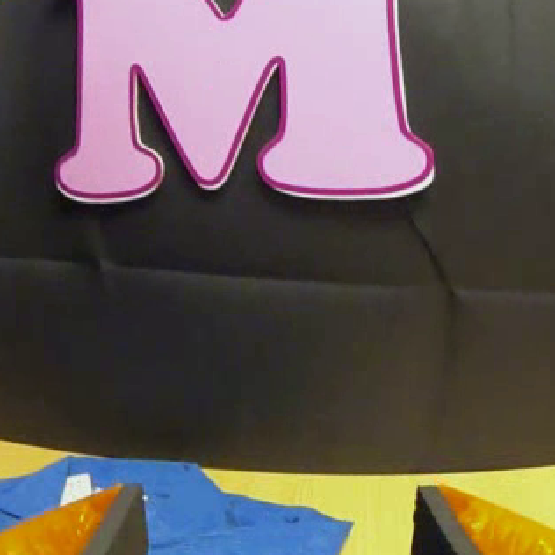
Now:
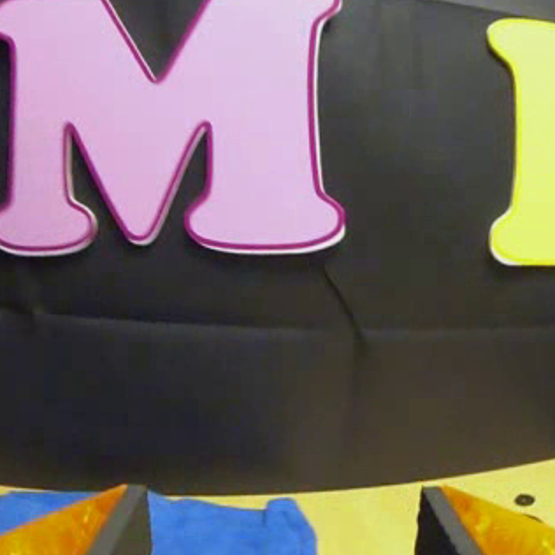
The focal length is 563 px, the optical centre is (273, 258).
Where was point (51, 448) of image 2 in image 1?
[117, 411]
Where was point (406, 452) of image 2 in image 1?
[500, 433]
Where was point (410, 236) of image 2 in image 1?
[508, 184]
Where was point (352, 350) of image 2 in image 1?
[444, 313]
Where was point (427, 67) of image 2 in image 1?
[519, 1]
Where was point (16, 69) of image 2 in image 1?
[83, 15]
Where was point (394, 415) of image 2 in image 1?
[490, 391]
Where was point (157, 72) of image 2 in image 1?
[225, 10]
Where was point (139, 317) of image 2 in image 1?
[211, 270]
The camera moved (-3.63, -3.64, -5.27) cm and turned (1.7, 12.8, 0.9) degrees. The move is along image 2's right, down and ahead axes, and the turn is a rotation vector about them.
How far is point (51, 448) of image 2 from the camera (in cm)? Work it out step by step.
In image 1: (117, 411)
Lens distortion: too large to triangulate
Depth by eye ~ 56.1 cm
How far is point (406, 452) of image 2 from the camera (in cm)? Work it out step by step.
In image 1: (500, 433)
Lens distortion: too large to triangulate
Depth by eye ~ 60.1 cm
